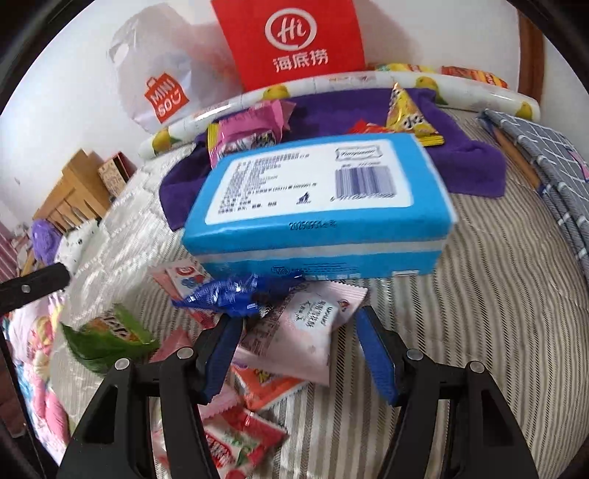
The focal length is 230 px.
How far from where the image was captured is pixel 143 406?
0.051 m

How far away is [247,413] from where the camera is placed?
0.103m

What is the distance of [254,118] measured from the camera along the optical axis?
209 mm

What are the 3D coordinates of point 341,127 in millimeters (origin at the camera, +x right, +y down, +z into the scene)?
(56, -161, 264)

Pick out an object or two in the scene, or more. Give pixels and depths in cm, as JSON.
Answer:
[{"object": "pale-pink sachet", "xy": [295, 332], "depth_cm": 11.0}]

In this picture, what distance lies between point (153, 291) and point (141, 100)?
1.406ft

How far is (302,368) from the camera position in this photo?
0.100 m

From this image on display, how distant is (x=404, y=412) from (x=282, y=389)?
79 mm

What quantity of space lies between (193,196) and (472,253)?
0.250m

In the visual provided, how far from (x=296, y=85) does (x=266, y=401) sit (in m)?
0.391

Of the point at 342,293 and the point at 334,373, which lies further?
the point at 342,293

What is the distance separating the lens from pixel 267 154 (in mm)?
150

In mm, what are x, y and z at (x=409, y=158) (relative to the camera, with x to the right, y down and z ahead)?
(66, -55, 116)

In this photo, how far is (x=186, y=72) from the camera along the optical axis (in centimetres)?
27.7

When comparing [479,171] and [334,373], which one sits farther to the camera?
[479,171]

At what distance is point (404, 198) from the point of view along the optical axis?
101 millimetres

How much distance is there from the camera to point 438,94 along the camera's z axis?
0.249 m

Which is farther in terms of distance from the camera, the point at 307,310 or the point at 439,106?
the point at 439,106
